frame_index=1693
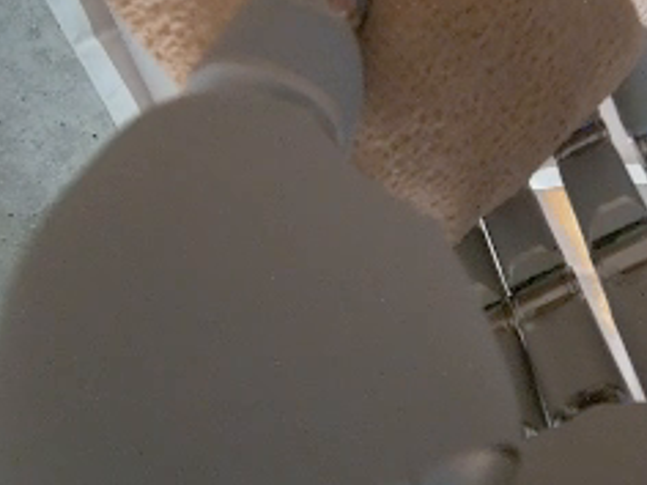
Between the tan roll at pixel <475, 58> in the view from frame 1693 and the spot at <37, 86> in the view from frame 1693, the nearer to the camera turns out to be the tan roll at pixel <475, 58> in the view from frame 1693.
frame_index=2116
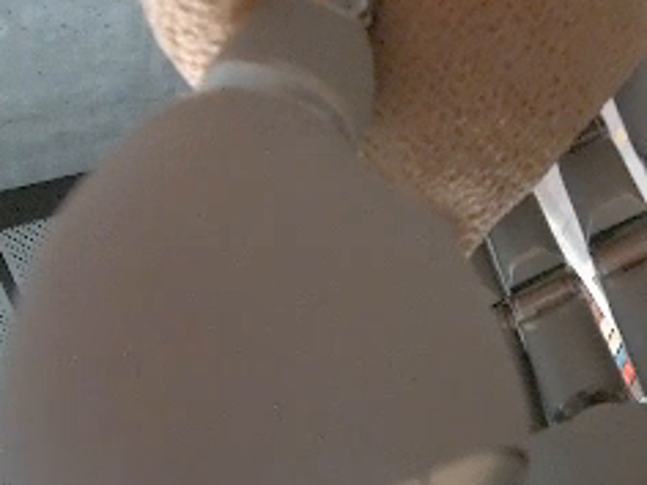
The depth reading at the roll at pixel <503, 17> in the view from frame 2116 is 11.2 cm.
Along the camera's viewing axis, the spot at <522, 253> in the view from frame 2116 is 13.1 cm out.
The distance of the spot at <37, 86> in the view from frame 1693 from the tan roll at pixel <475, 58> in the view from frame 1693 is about 92.9 cm.
